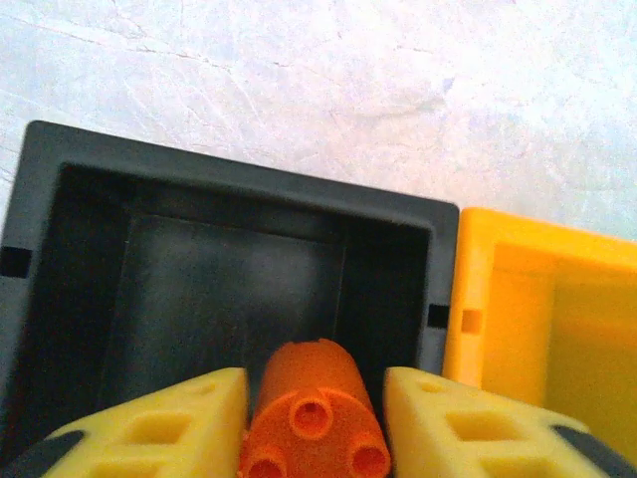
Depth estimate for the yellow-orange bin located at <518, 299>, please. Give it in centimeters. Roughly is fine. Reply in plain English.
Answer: The estimated depth of the yellow-orange bin located at <518, 299> from the camera is 21 centimeters.
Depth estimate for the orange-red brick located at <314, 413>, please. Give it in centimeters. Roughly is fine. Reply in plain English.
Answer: The estimated depth of the orange-red brick located at <314, 413> from the camera is 9 centimeters.
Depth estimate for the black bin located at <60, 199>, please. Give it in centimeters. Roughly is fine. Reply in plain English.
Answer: The estimated depth of the black bin located at <60, 199> from the camera is 10 centimeters.
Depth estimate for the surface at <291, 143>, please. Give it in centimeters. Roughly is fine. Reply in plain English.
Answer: The estimated depth of the surface at <291, 143> from the camera is 19 centimeters.
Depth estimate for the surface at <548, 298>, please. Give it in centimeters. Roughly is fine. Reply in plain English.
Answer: The estimated depth of the surface at <548, 298> from the camera is 21 centimeters.
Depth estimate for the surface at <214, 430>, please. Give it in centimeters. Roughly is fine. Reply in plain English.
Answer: The estimated depth of the surface at <214, 430> from the camera is 7 centimeters.
